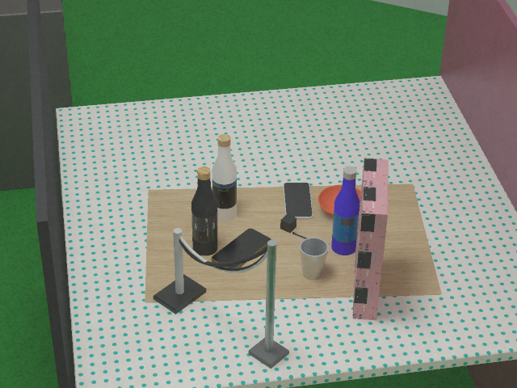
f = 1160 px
Who's farther from the camera here, the spot at column 333, row 151 or the bottle near column 346, row 215?
The spot at column 333, row 151
Tell me the distance between the bottle near column 346, row 215 and the phone near column 298, row 200. Give it in m.
About 0.25 metres
What's the range from the camera to the phone near column 298, row 200? Give it in m.
About 2.91 metres
Estimate how far from the lens the spot at column 337, row 217 is. Give it in m.
About 2.70 metres
Quick one: depth of the spot at column 160, row 153? Give it in m.
About 3.07 metres
What's the camera's distance to the spot at column 177, row 179? Give it in m.
About 2.98 metres
i need the depth for the spot at column 212, row 146
Give it in m.
About 3.10 metres
